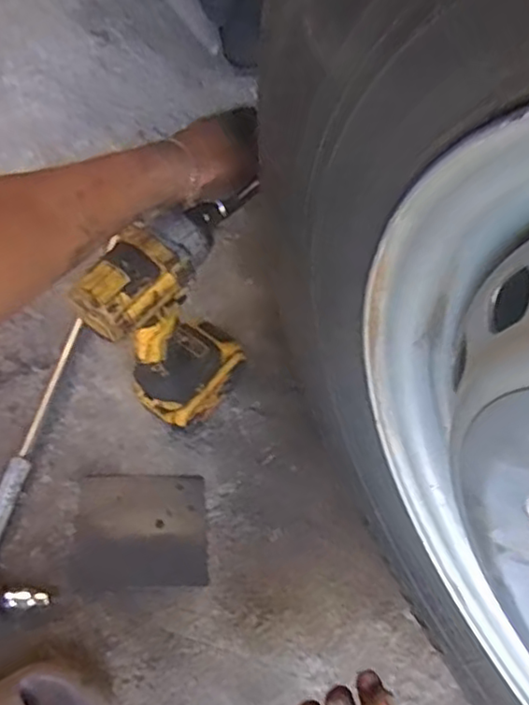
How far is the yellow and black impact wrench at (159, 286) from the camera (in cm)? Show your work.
Edge pixels: (177, 208), (177, 428)
Physical size parallel to the image plane ≈ 20.6 cm
Apparent size = 428 - 208 = 220 px
Focal length ≈ 650 px
Depth = focal length * physical size / apparent size = 650 * 20.6 / 220 = 60.9 cm
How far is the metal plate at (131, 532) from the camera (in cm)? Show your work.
Edge pixels: (74, 532), (207, 532)
Physical size parallel to the image plane ≈ 13.7 cm
Apparent size = 207 - 74 = 133 px
Depth = focal length * physical size / apparent size = 650 * 13.7 / 133 = 67.0 cm
